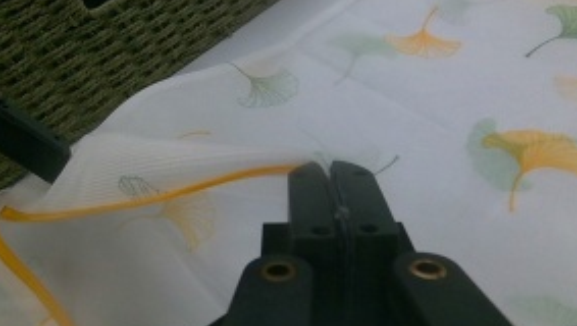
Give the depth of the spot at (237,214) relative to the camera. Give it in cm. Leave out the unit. 25.5
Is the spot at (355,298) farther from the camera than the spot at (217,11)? No
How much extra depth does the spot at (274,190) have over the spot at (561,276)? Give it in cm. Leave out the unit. 6.3
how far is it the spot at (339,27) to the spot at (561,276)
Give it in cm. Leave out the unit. 24.1
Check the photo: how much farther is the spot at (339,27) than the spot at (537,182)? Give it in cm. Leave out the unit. 12.4
